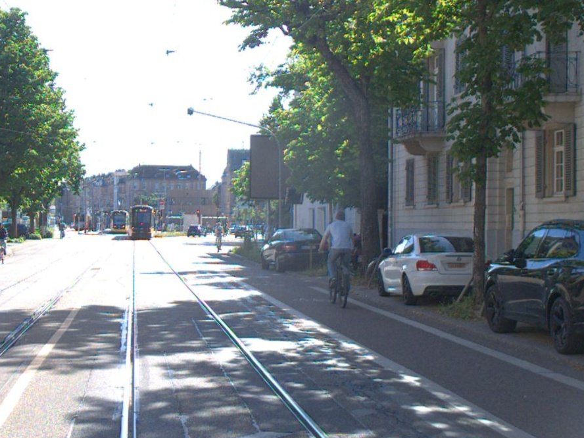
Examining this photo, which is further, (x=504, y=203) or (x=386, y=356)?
(x=504, y=203)

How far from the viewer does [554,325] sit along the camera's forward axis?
46.7 feet

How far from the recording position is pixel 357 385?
411 inches

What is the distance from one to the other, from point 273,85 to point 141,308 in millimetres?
27559

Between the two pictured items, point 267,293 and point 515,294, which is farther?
point 267,293

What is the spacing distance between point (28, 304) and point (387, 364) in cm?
964

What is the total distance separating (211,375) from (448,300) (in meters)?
12.2

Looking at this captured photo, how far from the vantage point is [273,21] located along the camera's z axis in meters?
26.6

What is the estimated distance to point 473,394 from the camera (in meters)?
10.2

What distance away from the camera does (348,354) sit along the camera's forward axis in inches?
513

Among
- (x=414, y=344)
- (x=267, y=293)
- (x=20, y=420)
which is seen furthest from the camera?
(x=267, y=293)

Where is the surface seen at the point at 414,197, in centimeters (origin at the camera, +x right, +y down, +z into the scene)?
(449, -74, 4006)

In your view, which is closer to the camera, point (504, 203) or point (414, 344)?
point (414, 344)

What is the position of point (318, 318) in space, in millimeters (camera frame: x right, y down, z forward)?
(443, 1601, 18100)

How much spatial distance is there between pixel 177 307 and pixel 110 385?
9.43 metres

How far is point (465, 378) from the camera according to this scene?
11355 mm

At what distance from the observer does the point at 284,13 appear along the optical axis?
25361 mm

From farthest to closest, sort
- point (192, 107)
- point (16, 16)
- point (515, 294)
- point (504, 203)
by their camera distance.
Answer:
point (16, 16)
point (192, 107)
point (504, 203)
point (515, 294)

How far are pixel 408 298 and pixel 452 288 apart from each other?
3.24 ft

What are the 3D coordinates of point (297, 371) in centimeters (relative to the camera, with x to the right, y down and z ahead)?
(5, 155, 1136)

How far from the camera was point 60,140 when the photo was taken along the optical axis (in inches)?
2741

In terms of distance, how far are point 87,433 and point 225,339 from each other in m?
6.75

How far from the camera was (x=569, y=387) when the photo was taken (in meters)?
11.0
